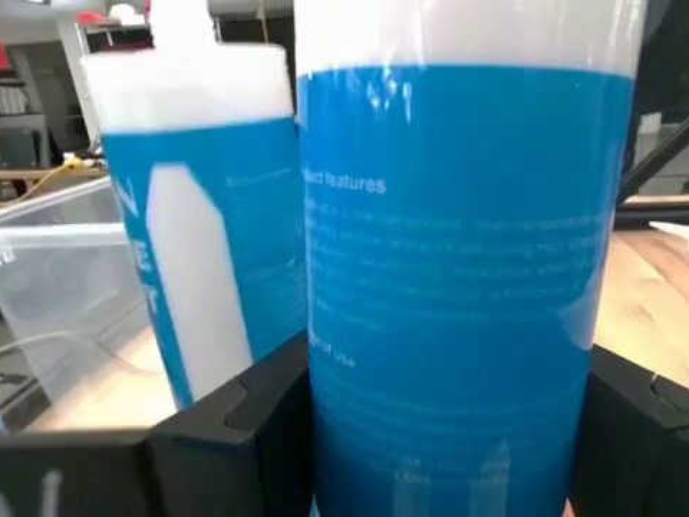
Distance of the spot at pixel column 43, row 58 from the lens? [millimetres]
Approximately 4616 mm.
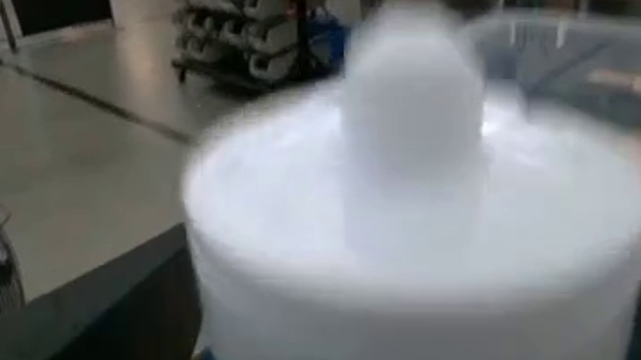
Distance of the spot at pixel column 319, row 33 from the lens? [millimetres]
Approximately 3245 mm.
